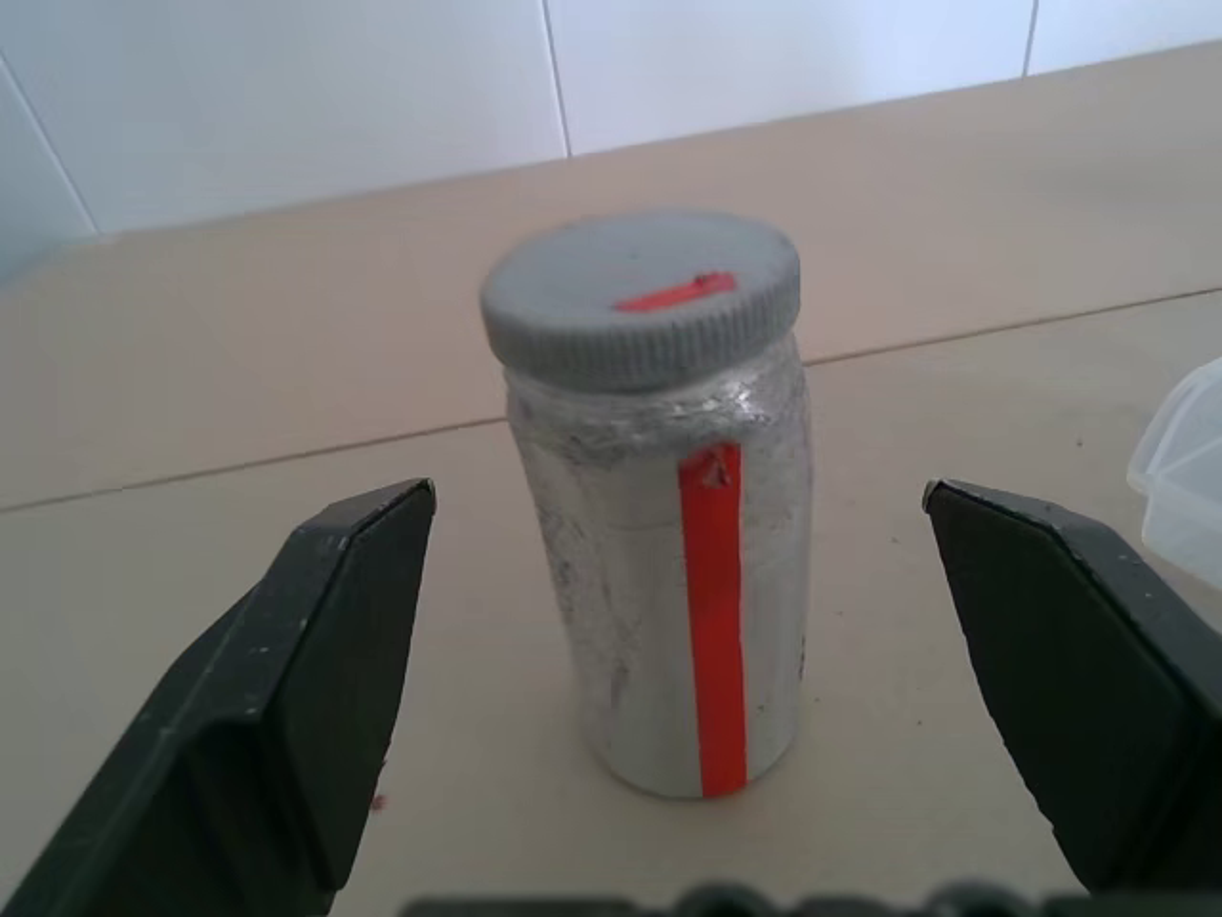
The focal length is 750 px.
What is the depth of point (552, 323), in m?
0.109
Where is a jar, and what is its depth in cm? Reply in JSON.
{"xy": [650, 629], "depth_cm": 13.6}
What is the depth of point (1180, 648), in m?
0.062
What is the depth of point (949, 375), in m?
0.290
